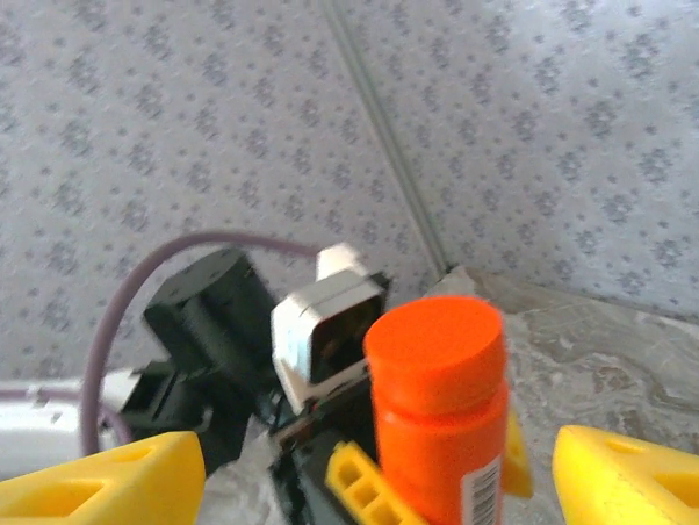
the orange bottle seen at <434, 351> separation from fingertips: 0.064 meters
